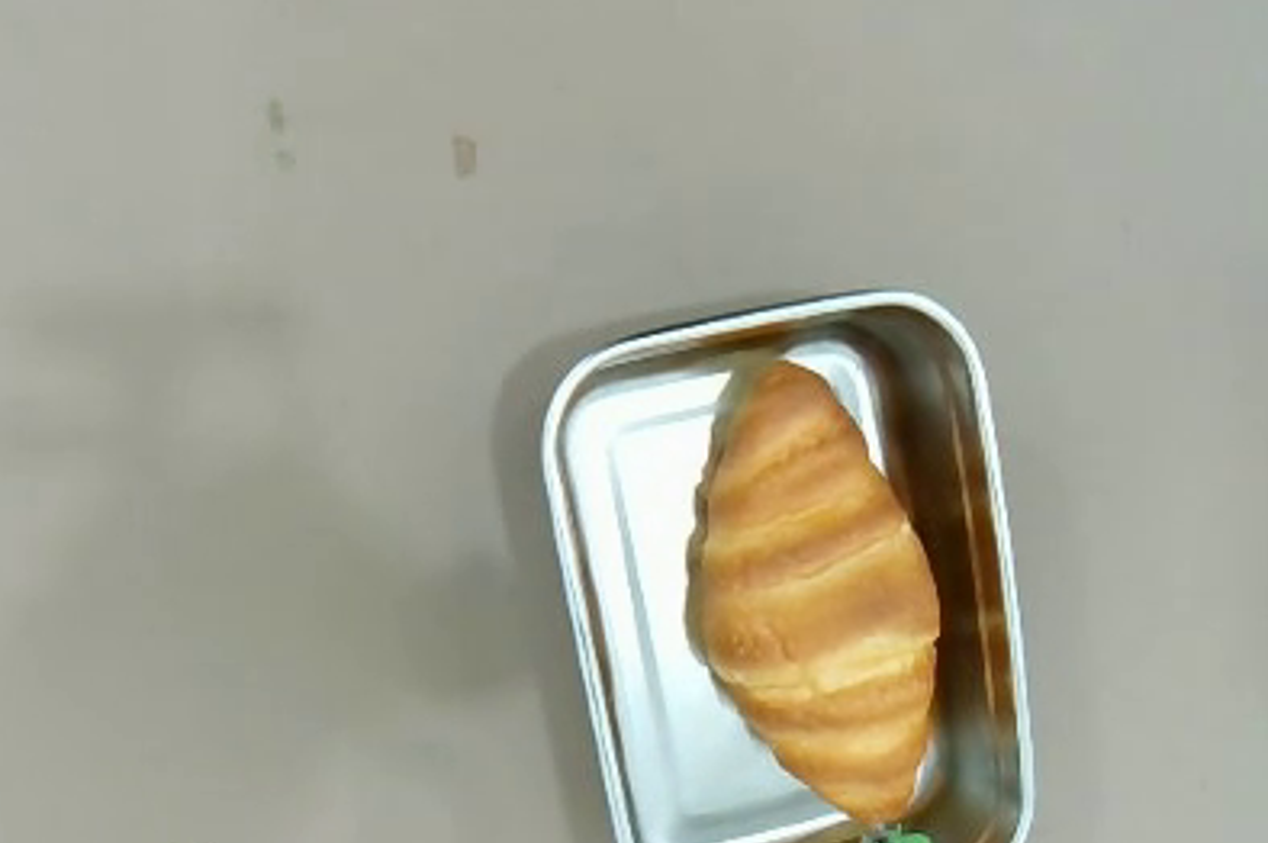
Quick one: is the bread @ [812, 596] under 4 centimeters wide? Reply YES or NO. NO.
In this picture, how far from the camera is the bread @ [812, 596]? 32.0 centimeters.
